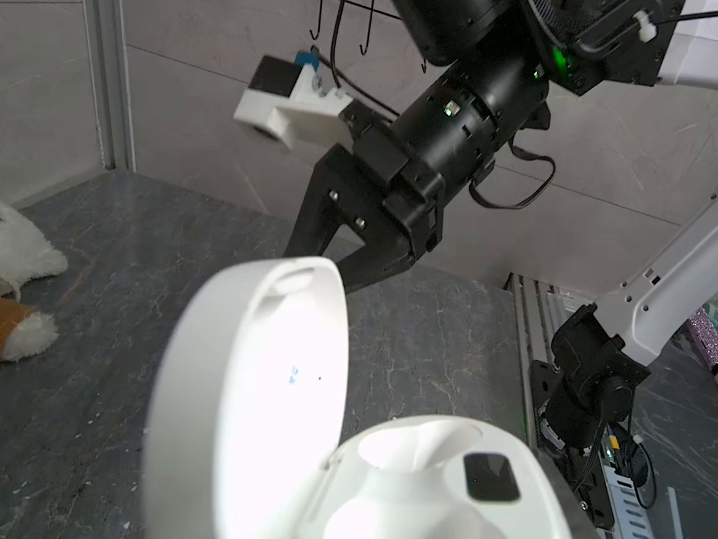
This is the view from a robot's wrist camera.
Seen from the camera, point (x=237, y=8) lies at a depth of 650 mm.
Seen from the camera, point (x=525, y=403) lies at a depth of 499 mm.
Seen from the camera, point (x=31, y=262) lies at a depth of 519 mm.
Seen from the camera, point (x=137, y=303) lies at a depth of 542 mm.
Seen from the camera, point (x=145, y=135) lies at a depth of 805 mm.
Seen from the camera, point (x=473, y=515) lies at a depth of 66 mm.
